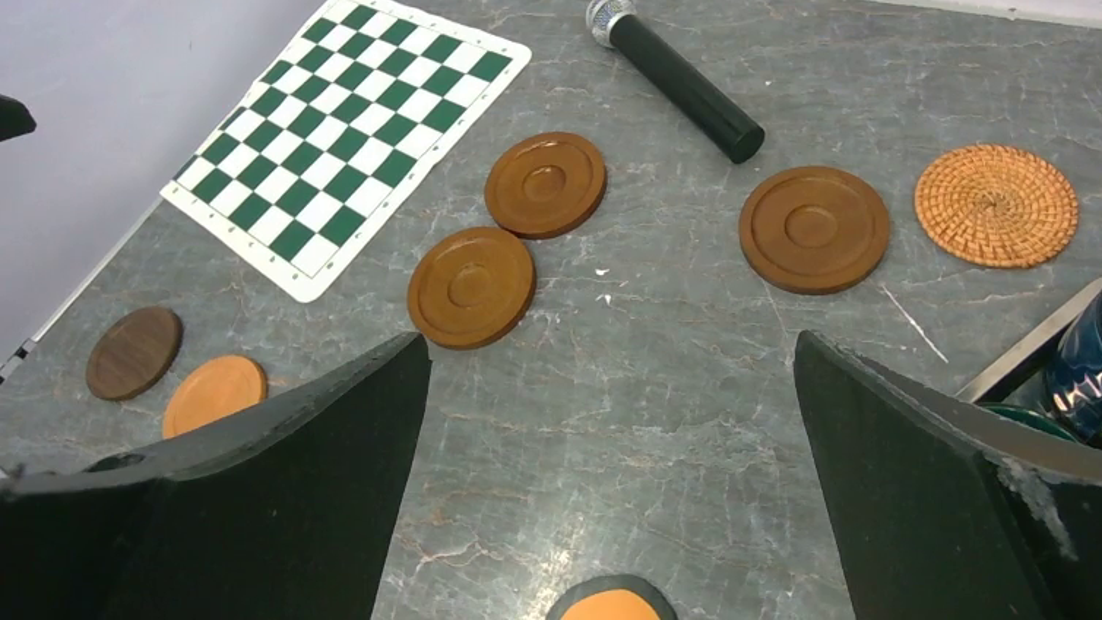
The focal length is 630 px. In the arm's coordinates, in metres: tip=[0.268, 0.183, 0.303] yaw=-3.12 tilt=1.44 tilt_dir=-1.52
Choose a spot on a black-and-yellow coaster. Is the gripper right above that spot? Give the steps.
Black-and-yellow coaster: at (635, 594)
Going straight down, the gripper lands at: (715, 539)
Gap right in the picture: about -0.052 m
Gap up in the picture: about -0.030 m
Picture right, in the arm's axes = (cos(yaw), sin(yaw)) = (cos(-3.12), sin(-3.12)) = (-1.000, -0.022)
Picture up, in the arm's axes = (-sin(yaw), cos(yaw)) = (0.022, -1.000)
Move = gap right * picture right + gap up * picture up = -0.052 * (-1.000, -0.022) + (-0.030) * (0.022, -1.000) = (0.051, 0.031) m
Target = tip + move = (0.268, 0.183) + (0.051, 0.031) = (0.319, 0.214) m
Length of the move = sqrt(0.051^2 + 0.031^2) = 0.060 m
Lined up (within 0.02 m)? 0.060 >= 0.02, so no
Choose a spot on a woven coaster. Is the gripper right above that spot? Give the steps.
Woven coaster: at (996, 199)
Going straight down, the gripper lands at: (715, 539)
Gap right in the picture: about 0.224 m
Gap up in the picture: about 0.221 m
Picture right, in the arm's axes = (cos(yaw), sin(yaw)) = (cos(-3.12), sin(-3.12)) = (-1.000, -0.022)
Picture up, in the arm's axes = (-sin(yaw), cos(yaw)) = (0.022, -1.000)
Move = gap right * picture right + gap up * picture up = 0.224 * (-1.000, -0.022) + 0.221 * (0.022, -1.000) = (-0.219, -0.226) m
Target = tip + move = (0.268, 0.183) + (-0.219, -0.226) = (0.049, -0.043) m
Length of the move = sqrt((-0.219)^2 + (-0.226)^2) = 0.315 m
Lined up (within 0.02 m)? 0.315 >= 0.02, so no
